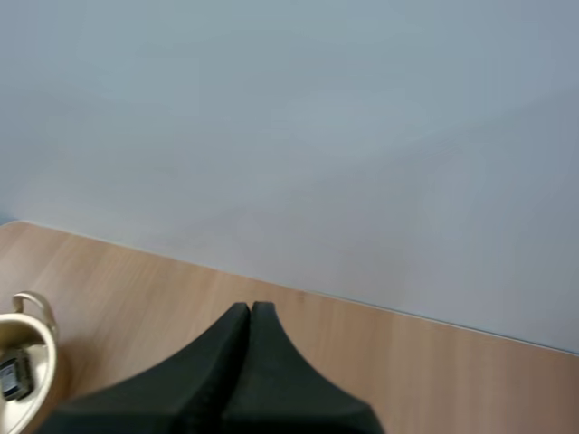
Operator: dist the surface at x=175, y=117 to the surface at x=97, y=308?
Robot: About 15.0 inches.
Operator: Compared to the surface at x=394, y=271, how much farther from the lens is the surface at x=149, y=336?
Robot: 3.9 inches more distance.
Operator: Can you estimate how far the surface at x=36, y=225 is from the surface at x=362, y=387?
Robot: The distance is about 24.2 inches.
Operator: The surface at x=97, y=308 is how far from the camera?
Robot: Roughly 20.6 inches.
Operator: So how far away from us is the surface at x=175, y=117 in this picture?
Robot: Its depth is about 11.2 inches.
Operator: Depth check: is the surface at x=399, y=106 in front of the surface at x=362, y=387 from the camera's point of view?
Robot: Yes
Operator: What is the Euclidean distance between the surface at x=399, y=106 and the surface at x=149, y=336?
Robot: The distance is about 17.8 inches.
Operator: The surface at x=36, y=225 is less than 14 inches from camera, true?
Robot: No
